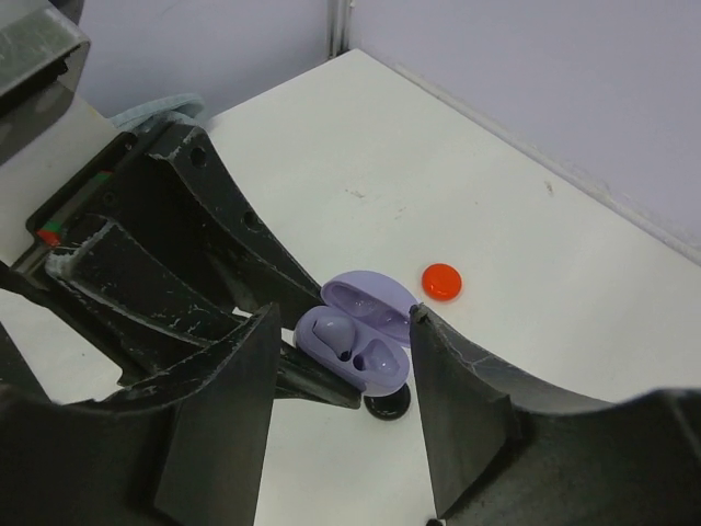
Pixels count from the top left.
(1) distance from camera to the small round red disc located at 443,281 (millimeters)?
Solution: 516 mm.
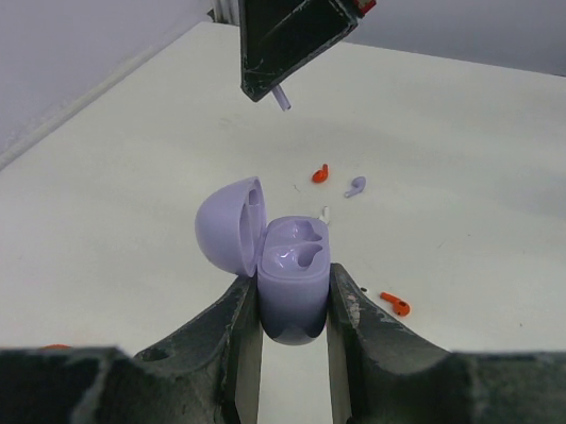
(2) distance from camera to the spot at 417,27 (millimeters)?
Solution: 726 mm.
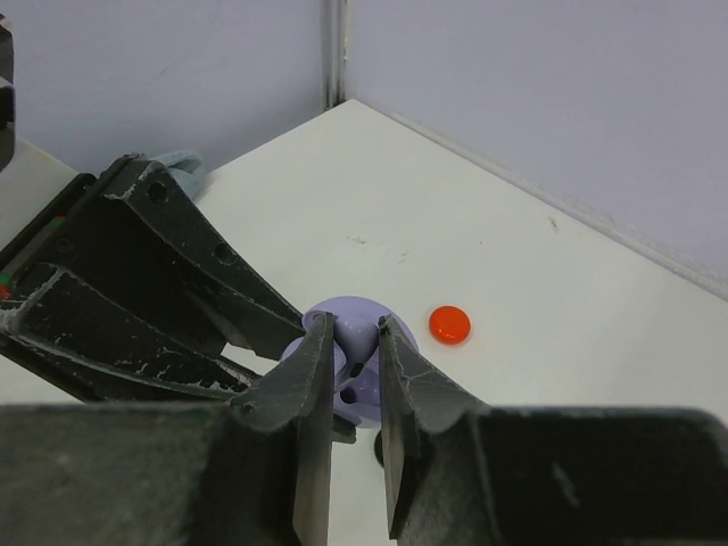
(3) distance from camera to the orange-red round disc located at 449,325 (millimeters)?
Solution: 518 mm.
